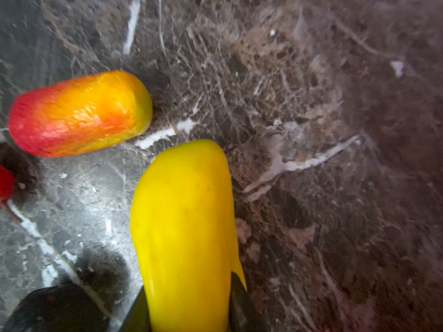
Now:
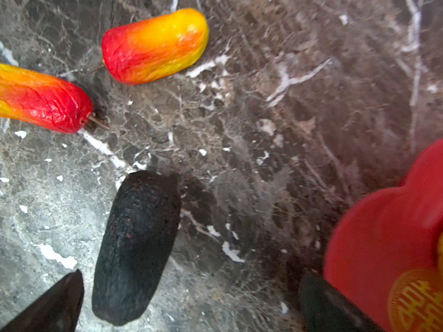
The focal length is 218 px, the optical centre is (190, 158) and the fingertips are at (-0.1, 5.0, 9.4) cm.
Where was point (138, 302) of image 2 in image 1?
out of view
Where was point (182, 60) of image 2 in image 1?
[117, 136]
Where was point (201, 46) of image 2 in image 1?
[138, 123]
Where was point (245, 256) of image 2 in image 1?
out of view
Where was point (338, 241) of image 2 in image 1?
out of view
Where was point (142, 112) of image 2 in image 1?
[76, 189]
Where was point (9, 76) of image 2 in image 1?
out of view
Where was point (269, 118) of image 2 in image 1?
[244, 219]
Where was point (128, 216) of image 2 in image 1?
out of view
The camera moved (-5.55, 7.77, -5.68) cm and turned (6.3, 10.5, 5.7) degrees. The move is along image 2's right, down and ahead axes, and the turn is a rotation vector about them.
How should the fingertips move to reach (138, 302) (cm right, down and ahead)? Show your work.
Same point in image 1: out of view, so can't triangulate
Depth by eye ≈ 13.1 cm
Right of the camera ≈ -3.2 cm
Down from the camera ≈ 8.1 cm
From the fingertips = (right, down, depth) - fingertips = (-3.2, 8.1, 13.1) - (-0.1, 5.0, 9.4) = (-3.1, 3.1, 3.7) cm
Between the fingers? no
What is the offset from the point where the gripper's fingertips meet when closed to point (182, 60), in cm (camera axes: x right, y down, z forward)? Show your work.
Same point in image 1: (117, 136)
Lens distortion: small
Corrected for the turn = (117, 136) rotated by (-6.3, -10.5, -5.7) degrees = (69, 169)
Parallax in x = 69 - 182 = -113 px
Pixels from centre = 69 - 190 = -121 px
Depth = (focal length * move right - pixels from centre * move ahead) / parallax = (218 * (-5.55) - (-121) * (-5.68)) / (-113) = (-1209.9 - 687.28) / (-113) = -1897.18 / (-113) = 16.8 cm
Right of the camera ≈ -0.7 cm
Down from the camera ≈ -7.1 cm
From the fingertips = (right, down, depth) - fingertips = (-0.7, -7.1, 16.8) - (-0.1, 5.0, 9.4) = (-0.6, -12.1, 7.4) cm
Between the fingers? no
